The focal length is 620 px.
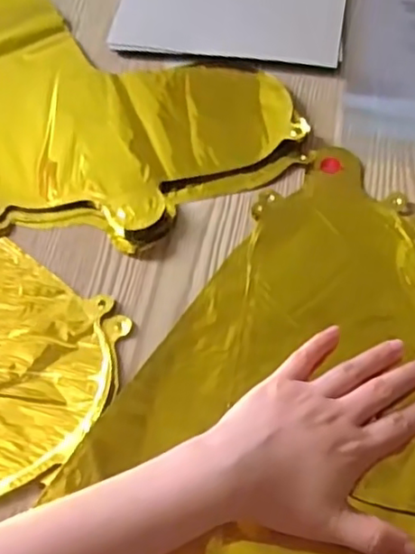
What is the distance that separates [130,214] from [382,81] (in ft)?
0.796

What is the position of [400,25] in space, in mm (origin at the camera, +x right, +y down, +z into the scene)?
(169, -216, 563)

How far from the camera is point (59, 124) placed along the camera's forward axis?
51.5 centimetres

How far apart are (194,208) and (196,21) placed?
0.206 metres

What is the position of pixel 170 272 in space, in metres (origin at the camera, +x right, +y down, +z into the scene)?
(-0.026, -0.002, 0.440)

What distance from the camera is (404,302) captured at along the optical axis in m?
0.414

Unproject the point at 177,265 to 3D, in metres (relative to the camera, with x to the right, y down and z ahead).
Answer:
(-0.021, -0.007, 0.443)

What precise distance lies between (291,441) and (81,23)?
0.433 meters

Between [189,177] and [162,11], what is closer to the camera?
[189,177]

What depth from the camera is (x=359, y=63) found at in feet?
1.771

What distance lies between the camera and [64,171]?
0.487m

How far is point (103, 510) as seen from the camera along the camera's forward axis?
0.286 meters

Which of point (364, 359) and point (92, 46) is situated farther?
point (92, 46)

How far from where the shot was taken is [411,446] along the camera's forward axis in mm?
362

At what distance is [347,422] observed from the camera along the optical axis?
0.349 meters

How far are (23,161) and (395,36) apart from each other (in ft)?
1.088

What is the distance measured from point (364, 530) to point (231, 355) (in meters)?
0.137

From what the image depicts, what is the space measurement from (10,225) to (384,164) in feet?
0.935

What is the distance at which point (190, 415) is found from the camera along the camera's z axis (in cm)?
37.7

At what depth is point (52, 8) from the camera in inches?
23.57

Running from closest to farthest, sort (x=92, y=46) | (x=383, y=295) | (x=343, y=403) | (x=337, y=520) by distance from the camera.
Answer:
1. (x=337, y=520)
2. (x=343, y=403)
3. (x=383, y=295)
4. (x=92, y=46)

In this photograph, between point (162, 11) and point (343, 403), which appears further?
point (162, 11)

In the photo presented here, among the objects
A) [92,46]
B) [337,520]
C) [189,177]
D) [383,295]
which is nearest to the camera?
[337,520]
